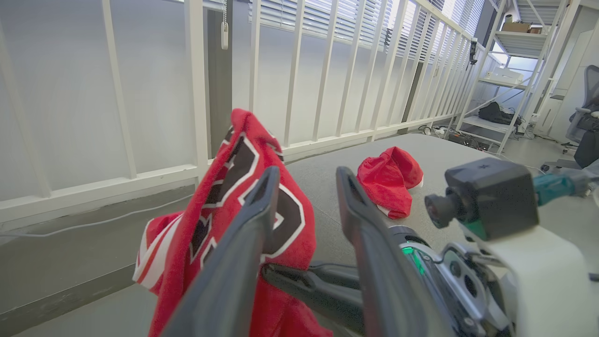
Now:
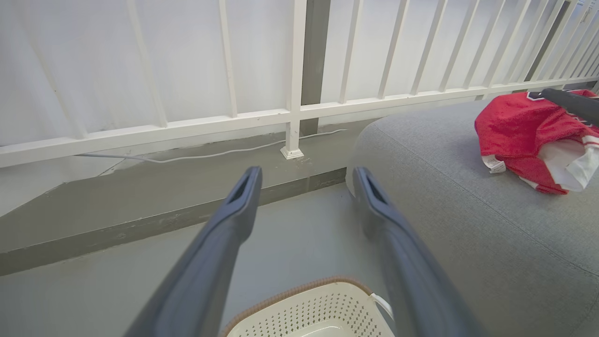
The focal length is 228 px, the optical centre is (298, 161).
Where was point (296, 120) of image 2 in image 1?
[205, 173]
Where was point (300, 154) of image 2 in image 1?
hidden
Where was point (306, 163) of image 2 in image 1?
hidden
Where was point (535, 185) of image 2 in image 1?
[388, 214]
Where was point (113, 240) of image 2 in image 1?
out of view
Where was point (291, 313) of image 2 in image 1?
out of view
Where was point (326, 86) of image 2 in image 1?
hidden
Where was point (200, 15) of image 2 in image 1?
[93, 77]
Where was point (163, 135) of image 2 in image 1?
[44, 206]
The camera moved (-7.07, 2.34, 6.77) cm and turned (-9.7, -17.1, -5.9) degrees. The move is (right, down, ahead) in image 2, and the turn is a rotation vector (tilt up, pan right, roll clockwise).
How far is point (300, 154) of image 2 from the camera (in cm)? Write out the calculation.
In image 1: hidden, so can't triangulate
Estimated depth: about 87.5 cm
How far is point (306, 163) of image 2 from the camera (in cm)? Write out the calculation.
In image 1: hidden, so can't triangulate
Estimated depth: about 84.3 cm
